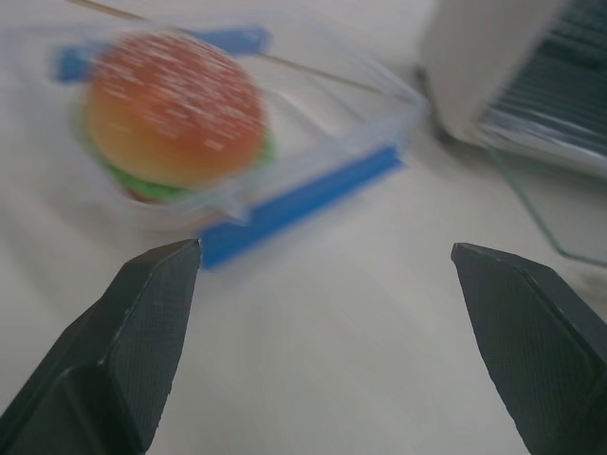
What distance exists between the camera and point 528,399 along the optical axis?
0.071 meters

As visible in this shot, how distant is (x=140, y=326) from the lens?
65 mm

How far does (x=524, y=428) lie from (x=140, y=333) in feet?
0.242

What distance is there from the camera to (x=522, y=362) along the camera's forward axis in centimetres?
7.3

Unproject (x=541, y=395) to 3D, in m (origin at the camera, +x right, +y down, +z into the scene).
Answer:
(0.043, 0.031, 0.067)

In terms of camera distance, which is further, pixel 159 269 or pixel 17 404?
pixel 159 269

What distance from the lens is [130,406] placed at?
0.061m

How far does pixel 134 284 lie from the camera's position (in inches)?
2.72

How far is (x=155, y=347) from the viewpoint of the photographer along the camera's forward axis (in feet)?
0.234

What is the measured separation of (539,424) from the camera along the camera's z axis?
68 millimetres

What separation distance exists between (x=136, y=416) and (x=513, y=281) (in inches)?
3.00

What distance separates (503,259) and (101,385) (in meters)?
0.081

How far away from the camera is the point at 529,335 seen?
7.1cm

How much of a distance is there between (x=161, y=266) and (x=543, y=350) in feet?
0.244

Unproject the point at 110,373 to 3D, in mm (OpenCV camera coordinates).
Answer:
(-29, 22, 56)

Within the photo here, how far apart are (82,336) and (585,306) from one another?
8.6 cm

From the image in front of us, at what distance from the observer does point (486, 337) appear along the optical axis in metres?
0.086

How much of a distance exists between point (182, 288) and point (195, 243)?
0.017 m

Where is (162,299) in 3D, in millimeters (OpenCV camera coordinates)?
(-28, 14, 75)

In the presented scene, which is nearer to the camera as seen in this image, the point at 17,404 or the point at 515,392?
the point at 17,404
